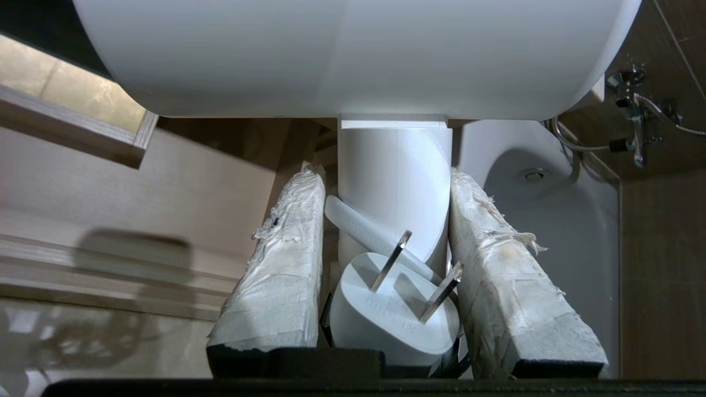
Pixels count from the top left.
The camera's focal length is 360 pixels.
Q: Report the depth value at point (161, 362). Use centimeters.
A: 72.2 centimeters.
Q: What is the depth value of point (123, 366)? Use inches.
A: 26.8 inches.
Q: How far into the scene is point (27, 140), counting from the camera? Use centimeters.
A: 50.2 centimeters from the camera.
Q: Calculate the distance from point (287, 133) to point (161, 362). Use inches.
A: 21.5 inches or so.
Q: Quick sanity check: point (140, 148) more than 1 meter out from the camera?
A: No
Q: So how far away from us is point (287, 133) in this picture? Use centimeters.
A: Around 78.4 centimeters.
